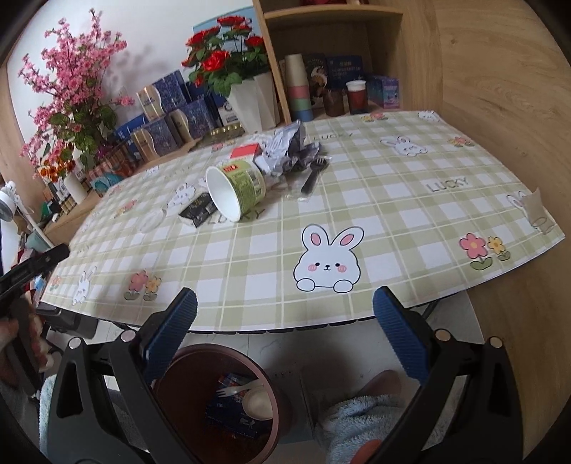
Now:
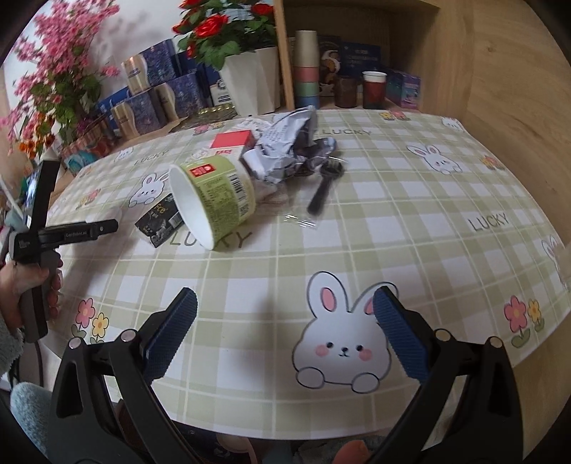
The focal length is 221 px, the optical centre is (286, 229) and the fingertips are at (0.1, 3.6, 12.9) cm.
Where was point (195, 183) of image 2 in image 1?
[227, 175]
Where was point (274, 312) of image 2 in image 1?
[281, 250]
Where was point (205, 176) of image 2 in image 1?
[232, 171]
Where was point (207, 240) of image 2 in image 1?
[235, 214]
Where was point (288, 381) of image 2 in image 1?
[291, 288]
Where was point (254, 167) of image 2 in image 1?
[263, 168]
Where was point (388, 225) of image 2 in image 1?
[358, 194]
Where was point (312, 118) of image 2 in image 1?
[300, 129]
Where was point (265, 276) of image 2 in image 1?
[275, 231]
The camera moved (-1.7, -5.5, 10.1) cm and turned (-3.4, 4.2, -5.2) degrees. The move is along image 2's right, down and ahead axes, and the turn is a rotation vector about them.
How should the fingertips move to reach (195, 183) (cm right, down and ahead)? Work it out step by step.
In image 1: (227, 175)
Lens distortion: small
Corrected for the turn = (227, 175) rotated by (3.4, -4.2, 5.2) degrees = (214, 153)
Disparity in y = 153 − 183 = -30 px
Pixels from centre = 153 − 229 = -76 px
Depth = (focal length × move down − pixels from centre × move ahead) / disparity = (221 × (-5.5) − (-76) × 10.1) / (-30) = (-1215.5 − (-767.6)) / (-30) = -447.9 / (-30) = 14.9 cm
Right of the camera ≈ -6.6 cm
Down from the camera ≈ -3.4 cm
From the fingertips = (right, down, depth) − fingertips = (-6.6, -3.4, 14.9) − (0.1, 3.6, 12.9) = (-6.7, -7.0, 2.0) cm
Is that point where the fingertips would close? no
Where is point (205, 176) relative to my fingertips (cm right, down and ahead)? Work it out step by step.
In image 1: (232, 171)
Lens distortion: small
Corrected for the turn = (232, 171) rotated by (3.4, -4.2, 5.2) degrees = (220, 150)
Disparity in y = 150 − 176 = -26 px
Pixels from centre = 150 − 229 = -79 px
Depth = (focal length × move down − pixels from centre × move ahead) / disparity = (221 × (-5.5) − (-79) × 10.1) / (-26) = (-1215.5 − (-797.9)) / (-26) = -417.6 / (-26) = 16.1 cm
Right of the camera ≈ -6.4 cm
Down from the camera ≈ -4.1 cm
From the fingertips = (right, down, depth) − fingertips = (-6.4, -4.1, 16.1) − (0.1, 3.6, 12.9) = (-6.5, -7.7, 3.2) cm
Is that point where the fingertips would close? no
